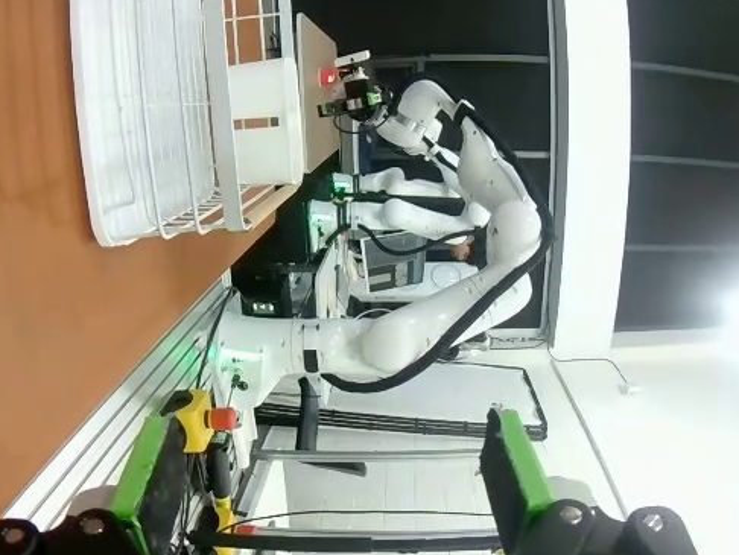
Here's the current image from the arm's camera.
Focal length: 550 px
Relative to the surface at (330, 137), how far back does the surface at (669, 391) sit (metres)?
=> 1.61
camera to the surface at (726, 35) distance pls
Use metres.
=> 3.98
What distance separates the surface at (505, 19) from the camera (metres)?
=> 4.41
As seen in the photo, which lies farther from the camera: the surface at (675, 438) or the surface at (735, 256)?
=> surface at (735, 256)
